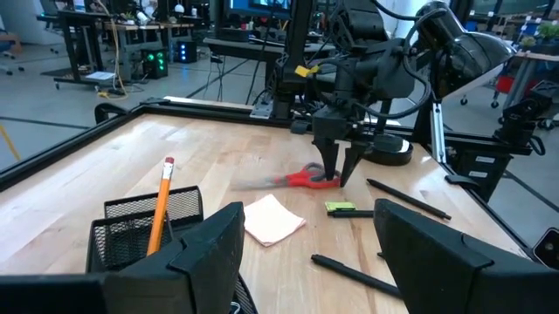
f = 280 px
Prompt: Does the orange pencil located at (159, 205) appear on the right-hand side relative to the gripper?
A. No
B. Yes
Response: A.

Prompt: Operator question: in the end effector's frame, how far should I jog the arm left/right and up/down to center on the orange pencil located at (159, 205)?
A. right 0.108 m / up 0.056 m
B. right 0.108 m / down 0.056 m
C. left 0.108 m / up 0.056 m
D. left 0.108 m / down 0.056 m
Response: D.

